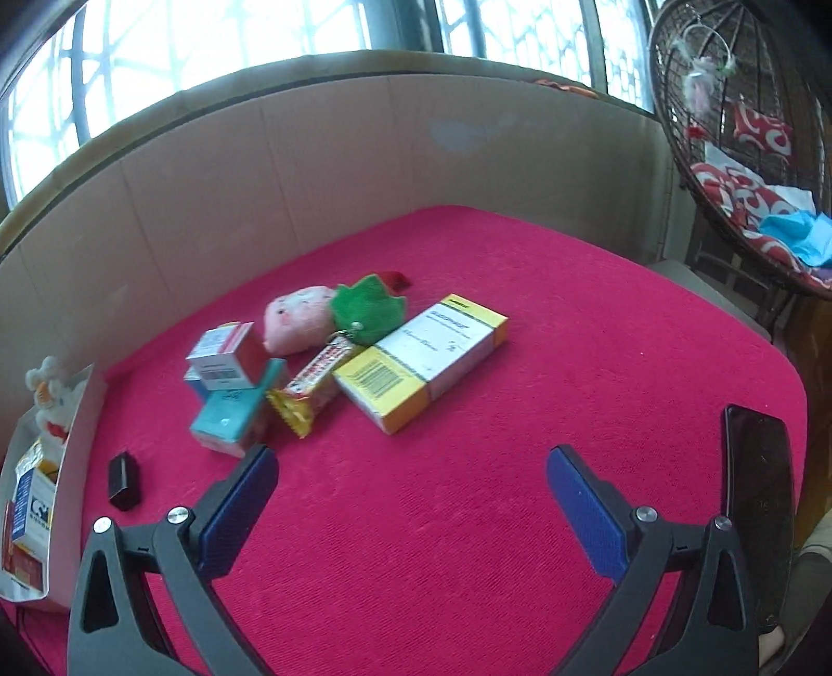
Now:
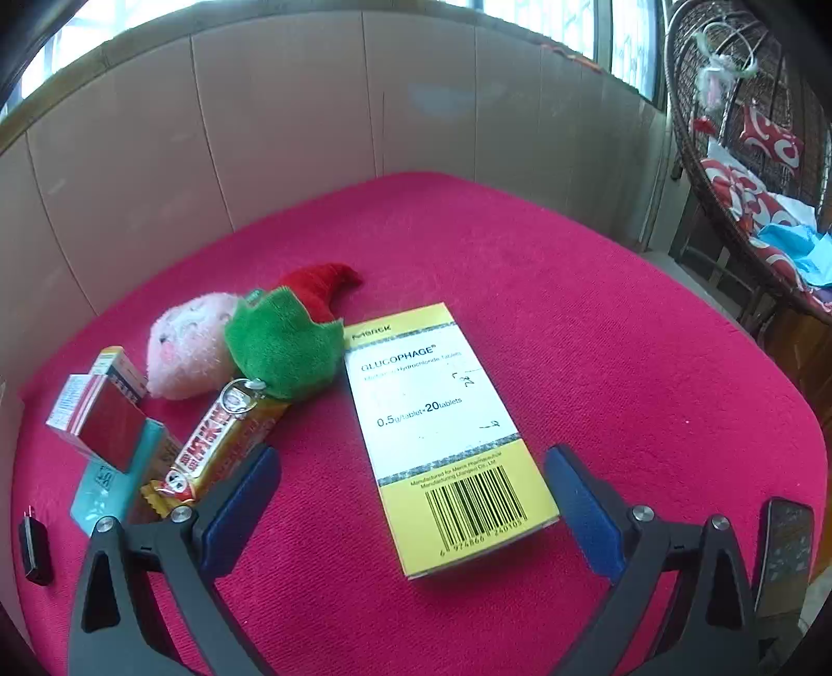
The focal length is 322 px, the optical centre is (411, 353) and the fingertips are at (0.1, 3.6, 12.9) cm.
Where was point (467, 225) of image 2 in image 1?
[483, 244]
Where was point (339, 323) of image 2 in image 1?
[404, 298]
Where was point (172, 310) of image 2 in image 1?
[280, 297]
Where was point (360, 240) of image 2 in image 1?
[404, 258]
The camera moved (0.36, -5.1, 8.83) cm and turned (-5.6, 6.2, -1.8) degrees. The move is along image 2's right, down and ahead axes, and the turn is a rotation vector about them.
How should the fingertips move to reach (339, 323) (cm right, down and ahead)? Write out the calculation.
Same point in image 1: (404, 298)
Lens distortion: small
Without the rotation = (404, 298) rotated by (5.6, -6.2, 1.8) degrees = (371, 264)
Disparity in y = 264 - 323 = -59 px
Pixels from centre = 264 - 353 = -89 px
Depth = (focal length * move down - pixels from centre * move ahead) / disparity = (322 * (-5.1) - (-89) * 8.83) / (-59) = (-1642.2 - (-785.87)) / (-59) = -856.33 / (-59) = 14.5 cm
Right of the camera = (x - centre x) * depth / focal length = (339 - 411) * 14.5 / 322 = -3.2 cm
Down from the camera = (y - centre y) * depth / focal length = (323 - 353) * 14.5 / 322 = -1.4 cm
From the fingertips = (right, down, depth) - fingertips = (-3.2, -1.4, 14.5) - (0.1, 3.6, 12.9) = (-3.3, -5.0, 1.6) cm
Between the fingers? no
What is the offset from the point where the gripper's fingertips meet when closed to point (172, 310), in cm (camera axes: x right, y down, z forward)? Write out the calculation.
Same point in image 1: (280, 297)
Lens distortion: too large to triangulate
Depth by eye ≈ 14.5 cm
Right of the camera ≈ -13.6 cm
Down from the camera ≈ -2.4 cm
From the fingertips = (right, down, depth) - fingertips = (-13.6, -2.4, 14.5) - (0.1, 3.6, 12.9) = (-13.7, -6.0, 1.6) cm
Between the fingers? no
